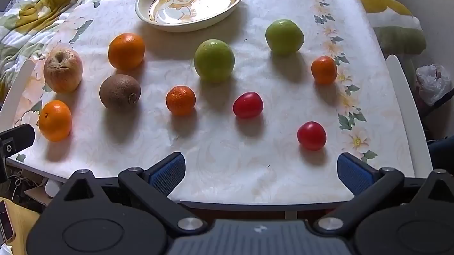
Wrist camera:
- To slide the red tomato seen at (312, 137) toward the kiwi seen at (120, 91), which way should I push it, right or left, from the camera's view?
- left
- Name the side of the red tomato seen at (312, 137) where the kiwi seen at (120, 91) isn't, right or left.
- right
